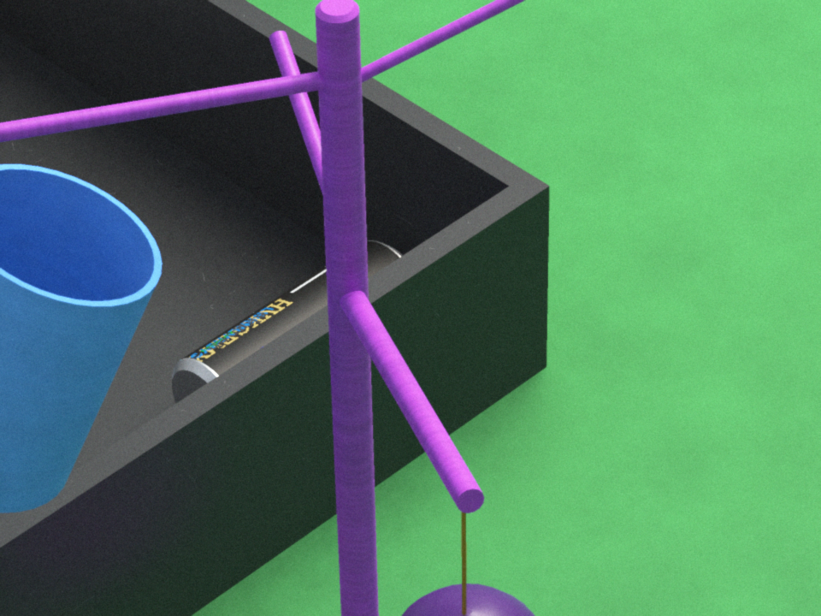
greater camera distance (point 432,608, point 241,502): Point 241,502
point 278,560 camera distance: 1.57 m
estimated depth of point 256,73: 1.71 m
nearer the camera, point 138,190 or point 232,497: Point 232,497
